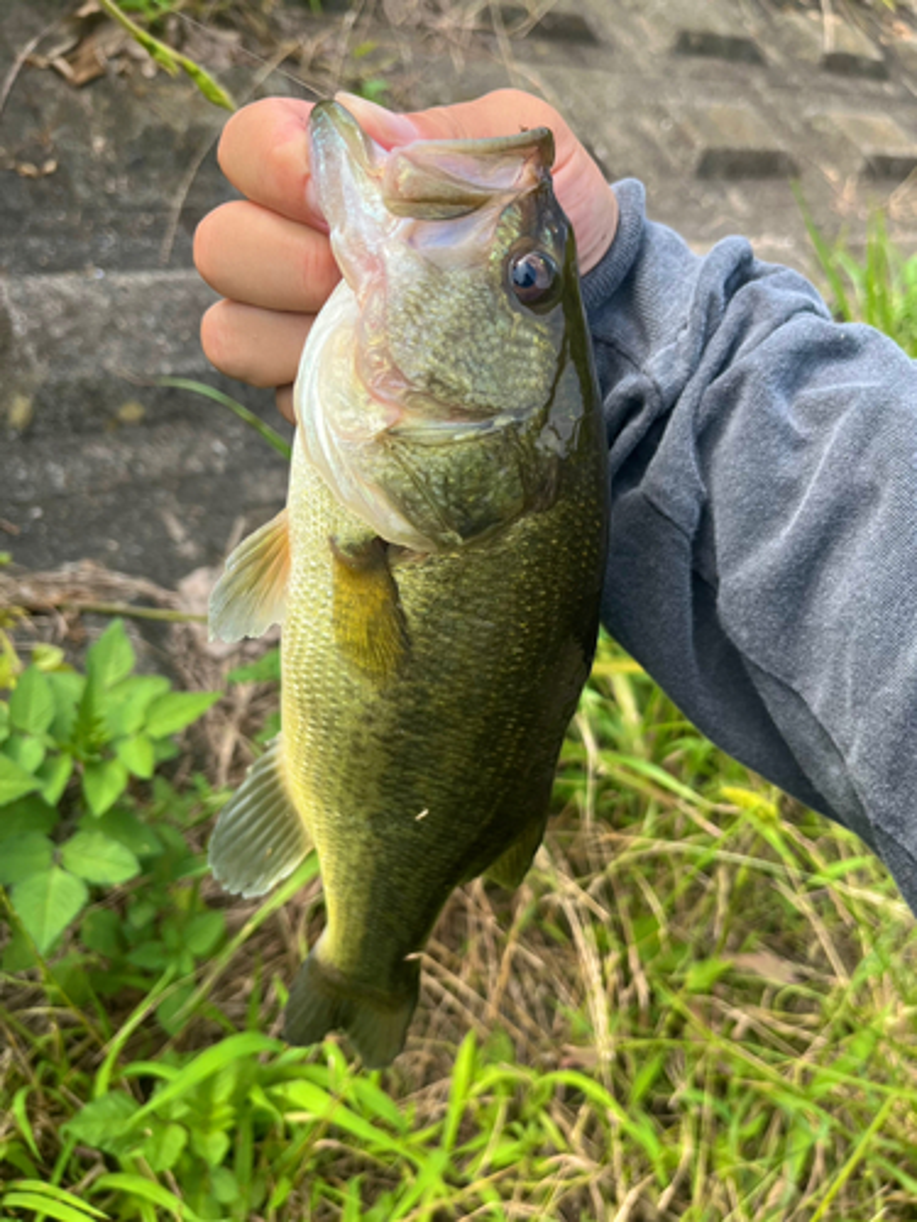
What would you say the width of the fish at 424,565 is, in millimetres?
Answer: approx. 101 mm
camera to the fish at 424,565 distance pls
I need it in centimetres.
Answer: approx. 35.0 cm
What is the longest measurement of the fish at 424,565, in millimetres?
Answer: approx. 260 mm
